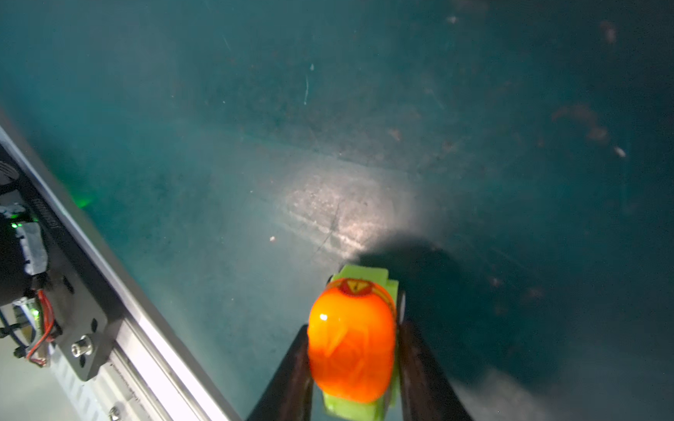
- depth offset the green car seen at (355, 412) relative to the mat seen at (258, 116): -4.0 cm
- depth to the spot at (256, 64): 11.4 cm
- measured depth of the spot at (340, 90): 10.0 cm
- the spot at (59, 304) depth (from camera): 18.0 cm
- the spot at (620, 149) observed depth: 7.0 cm
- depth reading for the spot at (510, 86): 7.8 cm
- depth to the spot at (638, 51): 6.4 cm
